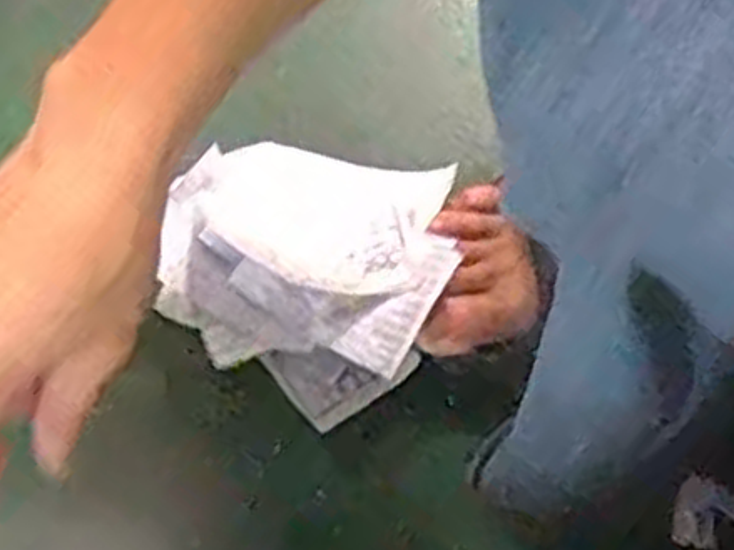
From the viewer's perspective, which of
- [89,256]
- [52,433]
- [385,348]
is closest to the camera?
[89,256]

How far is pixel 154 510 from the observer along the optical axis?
0.530 metres

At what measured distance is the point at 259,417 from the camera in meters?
0.545

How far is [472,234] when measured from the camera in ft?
1.796

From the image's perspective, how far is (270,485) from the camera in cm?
53.8

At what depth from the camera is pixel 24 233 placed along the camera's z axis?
14.21 inches

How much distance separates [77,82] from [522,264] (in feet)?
0.795

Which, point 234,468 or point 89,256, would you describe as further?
point 234,468

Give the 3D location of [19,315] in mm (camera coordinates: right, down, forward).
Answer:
(-106, 12, 366)

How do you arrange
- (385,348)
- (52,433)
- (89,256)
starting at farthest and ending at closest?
(385,348)
(52,433)
(89,256)

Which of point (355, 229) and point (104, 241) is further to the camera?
point (355, 229)

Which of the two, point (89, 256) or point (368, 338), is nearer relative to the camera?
point (89, 256)

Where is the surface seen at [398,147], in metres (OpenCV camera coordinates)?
(0.016, -0.065, 0.604)

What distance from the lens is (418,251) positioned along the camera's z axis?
531 millimetres

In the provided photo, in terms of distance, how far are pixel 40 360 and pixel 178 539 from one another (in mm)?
183

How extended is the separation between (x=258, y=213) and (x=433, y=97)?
0.422 ft

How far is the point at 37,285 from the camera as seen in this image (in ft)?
1.193

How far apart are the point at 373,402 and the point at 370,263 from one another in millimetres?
64

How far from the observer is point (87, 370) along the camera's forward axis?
38.1cm

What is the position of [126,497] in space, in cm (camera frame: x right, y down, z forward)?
(-10.6, 9.8, 53.2)

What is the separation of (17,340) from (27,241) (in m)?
0.031

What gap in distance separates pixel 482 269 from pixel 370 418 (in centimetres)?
8.5

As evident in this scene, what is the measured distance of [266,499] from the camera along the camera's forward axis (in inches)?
21.11
